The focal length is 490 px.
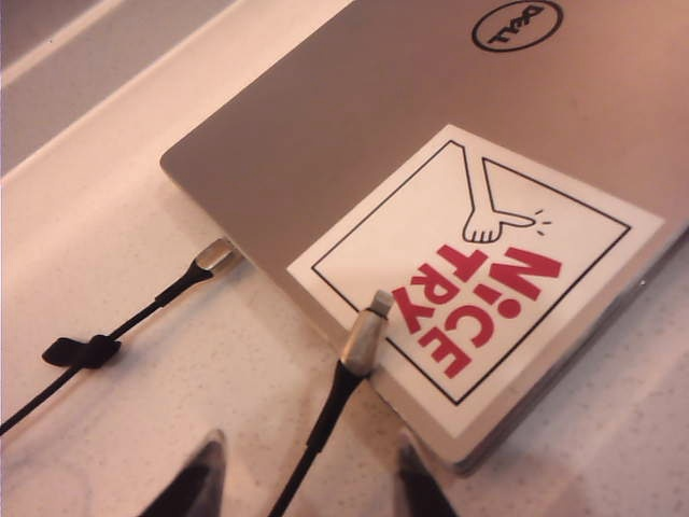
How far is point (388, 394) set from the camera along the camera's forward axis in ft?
0.475

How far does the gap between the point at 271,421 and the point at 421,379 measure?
0.212ft

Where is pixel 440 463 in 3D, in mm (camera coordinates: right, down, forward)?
(24, 55, 133)

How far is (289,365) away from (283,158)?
98 millimetres

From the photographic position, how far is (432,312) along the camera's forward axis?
155mm

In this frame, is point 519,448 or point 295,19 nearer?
point 519,448

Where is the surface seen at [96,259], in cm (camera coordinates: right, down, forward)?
(-14.4, 0.0, 27.4)

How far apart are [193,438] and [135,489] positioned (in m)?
0.027

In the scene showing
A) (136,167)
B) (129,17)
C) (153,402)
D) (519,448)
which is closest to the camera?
(519,448)

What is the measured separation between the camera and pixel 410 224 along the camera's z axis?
180mm

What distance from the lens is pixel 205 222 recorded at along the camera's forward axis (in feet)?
0.850

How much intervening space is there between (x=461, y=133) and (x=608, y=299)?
3.58 inches

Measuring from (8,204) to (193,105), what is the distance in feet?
0.499

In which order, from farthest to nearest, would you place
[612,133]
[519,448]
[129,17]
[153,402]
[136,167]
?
[129,17], [136,167], [153,402], [612,133], [519,448]

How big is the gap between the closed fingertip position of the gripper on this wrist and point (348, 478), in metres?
0.071

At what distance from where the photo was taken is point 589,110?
0.594ft

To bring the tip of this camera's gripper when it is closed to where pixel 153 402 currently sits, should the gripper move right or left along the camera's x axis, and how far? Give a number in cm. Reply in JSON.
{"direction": "left", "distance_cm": 7.3}

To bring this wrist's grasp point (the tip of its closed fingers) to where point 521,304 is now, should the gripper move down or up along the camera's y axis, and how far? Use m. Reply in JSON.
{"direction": "up", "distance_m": 0.025}

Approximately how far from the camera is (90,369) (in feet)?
0.739

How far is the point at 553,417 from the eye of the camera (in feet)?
0.477

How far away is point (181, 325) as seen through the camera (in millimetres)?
222

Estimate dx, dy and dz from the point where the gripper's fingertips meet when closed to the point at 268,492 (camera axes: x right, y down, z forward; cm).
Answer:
(-1.9, 3.9, 6.8)

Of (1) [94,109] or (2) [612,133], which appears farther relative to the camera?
(1) [94,109]

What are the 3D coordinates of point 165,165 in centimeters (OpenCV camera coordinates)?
(-10.2, -5.1, 26.4)

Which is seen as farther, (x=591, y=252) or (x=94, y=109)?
(x=94, y=109)

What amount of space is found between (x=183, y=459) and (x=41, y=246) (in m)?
0.195

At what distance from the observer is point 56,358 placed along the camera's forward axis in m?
0.232
